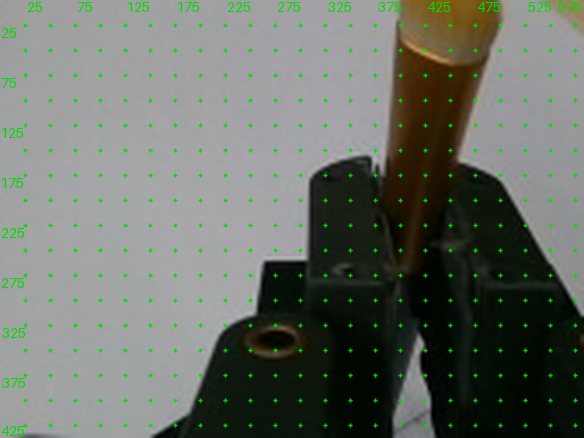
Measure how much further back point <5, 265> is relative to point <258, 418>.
258 millimetres
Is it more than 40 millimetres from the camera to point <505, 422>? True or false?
true
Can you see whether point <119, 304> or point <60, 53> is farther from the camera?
point <60, 53>
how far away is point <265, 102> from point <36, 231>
113 millimetres
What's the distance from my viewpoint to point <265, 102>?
334 millimetres
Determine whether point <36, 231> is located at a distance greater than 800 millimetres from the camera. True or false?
false
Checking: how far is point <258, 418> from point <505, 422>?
29 millimetres
